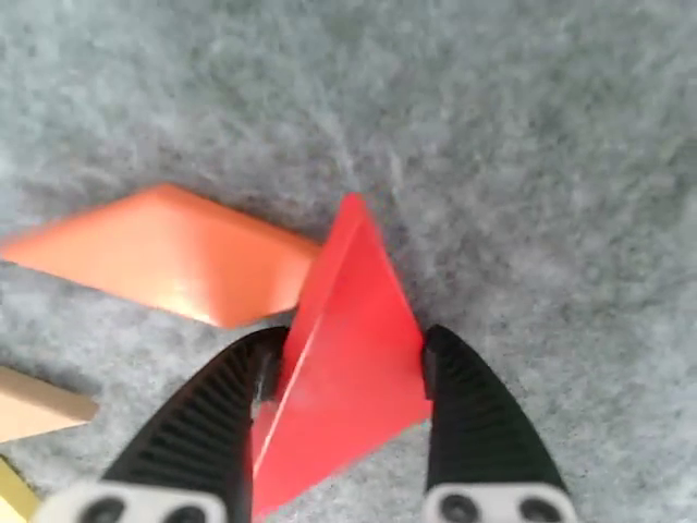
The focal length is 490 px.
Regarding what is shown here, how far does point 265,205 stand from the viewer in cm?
10.7

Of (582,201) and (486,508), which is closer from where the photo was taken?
(486,508)

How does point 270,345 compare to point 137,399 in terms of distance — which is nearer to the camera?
point 270,345

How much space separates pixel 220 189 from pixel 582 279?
0.086 metres

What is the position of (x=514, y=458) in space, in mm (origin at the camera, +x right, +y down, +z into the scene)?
(27, 34, 84)

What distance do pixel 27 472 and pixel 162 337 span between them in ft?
0.255

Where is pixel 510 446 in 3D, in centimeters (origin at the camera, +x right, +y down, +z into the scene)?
(2.7, 3.2, 8.7)

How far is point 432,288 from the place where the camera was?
119 mm

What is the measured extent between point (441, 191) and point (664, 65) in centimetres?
4.7

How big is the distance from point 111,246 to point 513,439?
88 mm

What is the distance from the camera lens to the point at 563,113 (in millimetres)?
98

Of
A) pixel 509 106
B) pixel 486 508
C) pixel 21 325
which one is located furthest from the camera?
pixel 21 325

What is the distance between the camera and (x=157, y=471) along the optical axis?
0.079m

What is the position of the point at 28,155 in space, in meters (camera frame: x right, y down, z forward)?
(-0.068, -0.022, 0.101)

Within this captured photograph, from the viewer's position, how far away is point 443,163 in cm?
10.3

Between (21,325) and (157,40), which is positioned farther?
(21,325)

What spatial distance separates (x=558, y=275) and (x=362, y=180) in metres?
0.053

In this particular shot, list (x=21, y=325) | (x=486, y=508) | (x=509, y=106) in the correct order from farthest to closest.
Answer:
(x=21, y=325)
(x=509, y=106)
(x=486, y=508)

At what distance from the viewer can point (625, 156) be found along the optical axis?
0.102 meters

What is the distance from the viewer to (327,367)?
112 mm

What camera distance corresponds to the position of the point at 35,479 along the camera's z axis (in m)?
0.157

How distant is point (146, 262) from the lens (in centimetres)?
10.5

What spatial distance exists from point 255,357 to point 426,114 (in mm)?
62
